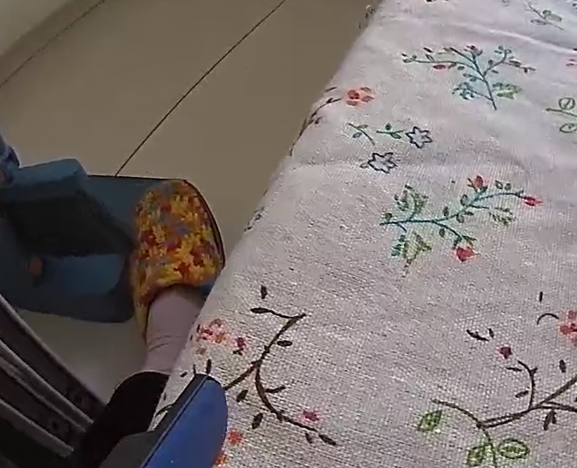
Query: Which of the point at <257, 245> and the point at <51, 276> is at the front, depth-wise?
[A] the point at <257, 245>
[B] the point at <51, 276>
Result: A
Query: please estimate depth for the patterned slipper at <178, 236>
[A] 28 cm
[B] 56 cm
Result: B
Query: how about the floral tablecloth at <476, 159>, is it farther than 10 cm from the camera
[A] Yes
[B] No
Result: A
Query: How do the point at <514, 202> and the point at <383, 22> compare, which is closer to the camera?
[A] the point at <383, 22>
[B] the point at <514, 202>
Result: B
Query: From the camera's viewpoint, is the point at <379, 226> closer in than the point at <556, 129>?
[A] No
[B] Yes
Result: B
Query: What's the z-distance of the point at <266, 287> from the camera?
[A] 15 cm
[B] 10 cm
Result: A
